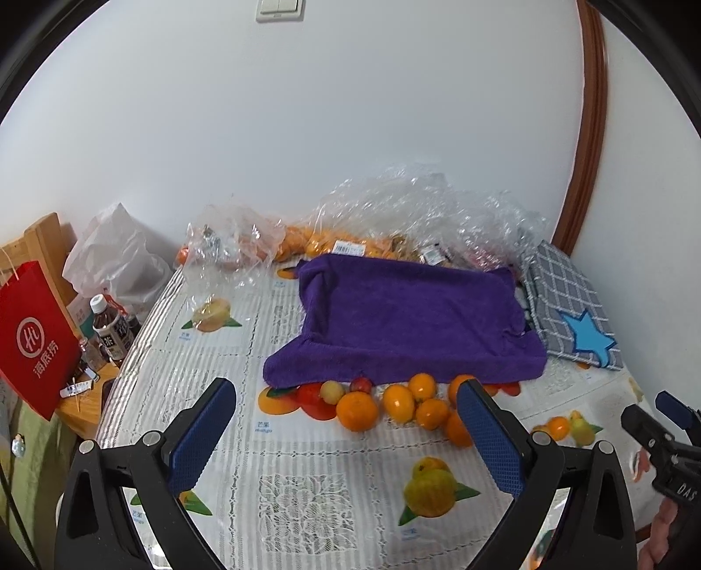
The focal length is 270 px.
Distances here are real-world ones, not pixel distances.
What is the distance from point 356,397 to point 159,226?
0.587 metres

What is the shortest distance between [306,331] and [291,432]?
0.113m

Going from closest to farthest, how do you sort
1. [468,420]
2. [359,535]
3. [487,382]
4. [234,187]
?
[468,420], [359,535], [487,382], [234,187]

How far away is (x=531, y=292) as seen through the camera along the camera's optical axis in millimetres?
426

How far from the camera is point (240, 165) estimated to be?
1.509ft

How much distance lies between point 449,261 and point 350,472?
40.5cm

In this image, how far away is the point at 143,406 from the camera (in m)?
0.224

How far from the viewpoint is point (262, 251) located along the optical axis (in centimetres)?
40.7

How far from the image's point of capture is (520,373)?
0.292m

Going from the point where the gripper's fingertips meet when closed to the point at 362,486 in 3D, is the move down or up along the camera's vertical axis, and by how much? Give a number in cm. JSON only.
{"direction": "down", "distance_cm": 12.8}

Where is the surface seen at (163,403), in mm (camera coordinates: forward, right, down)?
(235, -205, 110)

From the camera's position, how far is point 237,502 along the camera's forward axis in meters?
0.173

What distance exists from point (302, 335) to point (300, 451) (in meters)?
0.123

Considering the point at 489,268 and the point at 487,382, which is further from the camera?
the point at 489,268

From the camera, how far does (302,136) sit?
0.442 m

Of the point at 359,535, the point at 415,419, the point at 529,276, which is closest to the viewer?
the point at 359,535

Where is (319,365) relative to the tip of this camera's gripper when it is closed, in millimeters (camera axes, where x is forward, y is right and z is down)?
(151, -29, 30)

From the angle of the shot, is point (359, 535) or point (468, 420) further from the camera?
point (359, 535)

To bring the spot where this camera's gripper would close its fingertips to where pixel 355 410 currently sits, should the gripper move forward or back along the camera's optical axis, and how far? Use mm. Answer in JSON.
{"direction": "forward", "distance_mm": 108}

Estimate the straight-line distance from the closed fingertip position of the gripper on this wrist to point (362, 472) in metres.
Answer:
0.145

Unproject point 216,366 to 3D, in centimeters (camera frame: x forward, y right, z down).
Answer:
(28.7, -15.4, 7.3)

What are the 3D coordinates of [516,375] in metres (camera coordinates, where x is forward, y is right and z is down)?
(0.292, 0.221, 0.092)

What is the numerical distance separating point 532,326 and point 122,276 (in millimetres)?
764

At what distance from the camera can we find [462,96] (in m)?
0.401

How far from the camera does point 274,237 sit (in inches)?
17.14

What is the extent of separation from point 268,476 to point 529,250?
0.542 metres
